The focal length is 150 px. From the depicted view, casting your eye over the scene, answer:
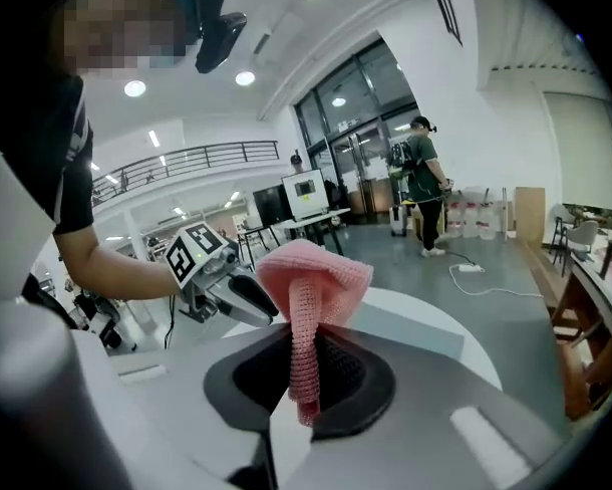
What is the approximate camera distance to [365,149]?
328.1 cm

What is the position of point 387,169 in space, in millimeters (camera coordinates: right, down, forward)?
(1903, -1765, 3099)

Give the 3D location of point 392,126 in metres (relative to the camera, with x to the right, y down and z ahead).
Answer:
(1.925, -2.632, 2.612)

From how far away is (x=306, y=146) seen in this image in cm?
456.1

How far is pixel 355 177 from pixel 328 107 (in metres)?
2.23

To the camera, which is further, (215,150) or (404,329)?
(215,150)

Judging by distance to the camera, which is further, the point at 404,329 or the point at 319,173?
the point at 319,173

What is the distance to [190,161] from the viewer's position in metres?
3.52

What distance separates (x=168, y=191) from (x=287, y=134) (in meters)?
4.16

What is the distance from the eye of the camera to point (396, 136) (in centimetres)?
265.6

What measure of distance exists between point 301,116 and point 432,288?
5766mm

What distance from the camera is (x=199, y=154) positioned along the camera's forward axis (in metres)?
3.65

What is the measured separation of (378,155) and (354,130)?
0.92 metres

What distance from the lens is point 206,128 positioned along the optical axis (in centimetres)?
376.2

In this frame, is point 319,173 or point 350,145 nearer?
point 319,173

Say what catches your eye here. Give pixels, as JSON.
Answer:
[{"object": "pink cloth", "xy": [314, 282]}]

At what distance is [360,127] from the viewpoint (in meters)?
3.09

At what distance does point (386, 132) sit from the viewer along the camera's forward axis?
275.4 cm
